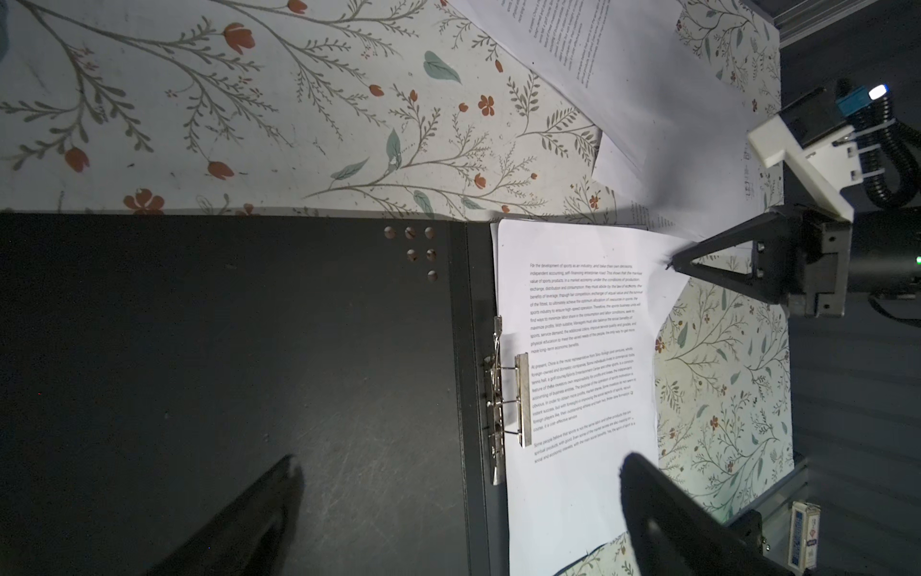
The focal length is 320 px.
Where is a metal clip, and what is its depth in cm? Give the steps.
Pixel: (521, 394)
Edges: (486, 401), (529, 399)
Size in the image = sqrt((529 - 486)**2 + (401 - 399)**2) = 43 px
Real size ~ 3.4 cm
Distance = focal length * real size / size in the image = 320 * 3.4 / 43 = 25.3 cm
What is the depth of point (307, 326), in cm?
20.0
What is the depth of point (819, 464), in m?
0.574
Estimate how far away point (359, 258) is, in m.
0.215
